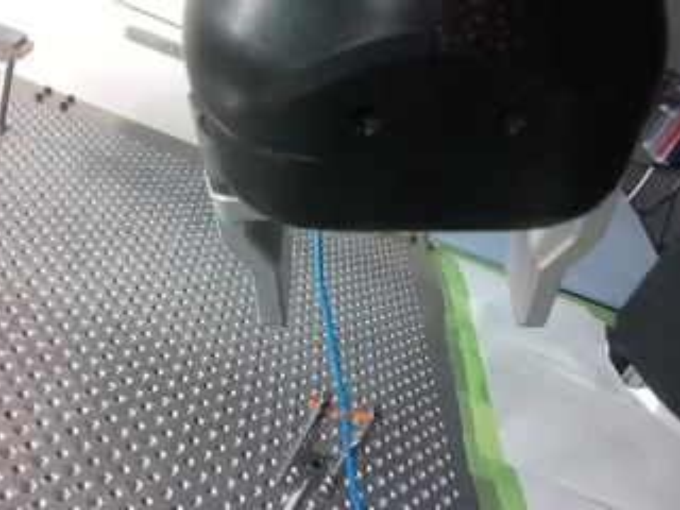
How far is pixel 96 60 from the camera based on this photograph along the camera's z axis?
1114 mm

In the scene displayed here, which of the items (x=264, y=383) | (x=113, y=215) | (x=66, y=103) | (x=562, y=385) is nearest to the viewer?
(x=264, y=383)

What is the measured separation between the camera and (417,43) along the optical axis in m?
0.071

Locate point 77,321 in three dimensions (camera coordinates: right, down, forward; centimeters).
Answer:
(-21.3, 5.5, 53.1)

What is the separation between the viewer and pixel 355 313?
712mm

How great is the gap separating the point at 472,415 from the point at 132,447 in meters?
0.336

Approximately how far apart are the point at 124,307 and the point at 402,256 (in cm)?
42.0

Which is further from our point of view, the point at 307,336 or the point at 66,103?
the point at 66,103

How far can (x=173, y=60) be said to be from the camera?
129.0 cm

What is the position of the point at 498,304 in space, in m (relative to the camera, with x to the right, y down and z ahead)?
(0.219, 0.069, 0.884)

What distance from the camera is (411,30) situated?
71mm

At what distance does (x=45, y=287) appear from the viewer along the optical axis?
549 mm

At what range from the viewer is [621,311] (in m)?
1.014

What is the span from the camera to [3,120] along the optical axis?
28.74 inches

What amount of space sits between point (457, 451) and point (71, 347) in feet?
1.119

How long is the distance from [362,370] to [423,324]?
0.495 ft

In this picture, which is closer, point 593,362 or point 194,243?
point 194,243

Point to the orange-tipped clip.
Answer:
[364, 417]
